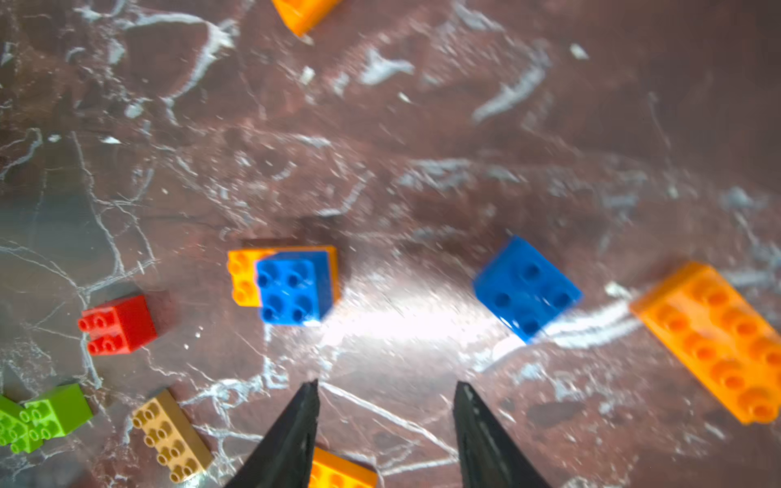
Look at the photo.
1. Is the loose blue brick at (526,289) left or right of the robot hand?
Right
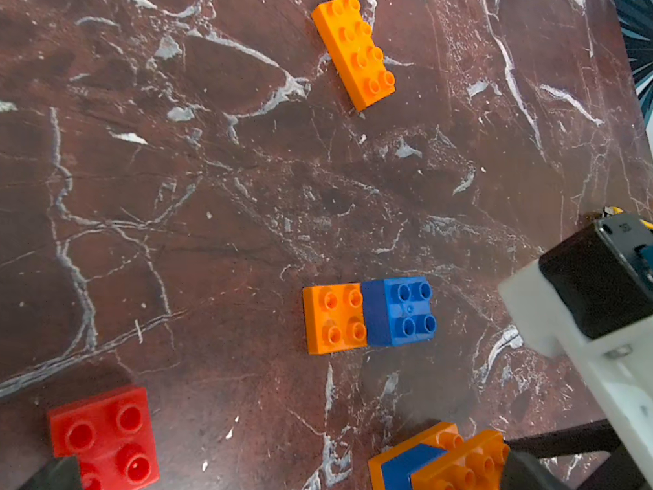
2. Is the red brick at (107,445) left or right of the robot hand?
Left
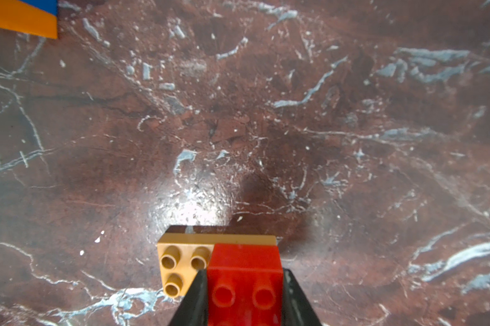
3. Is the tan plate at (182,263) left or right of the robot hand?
Left
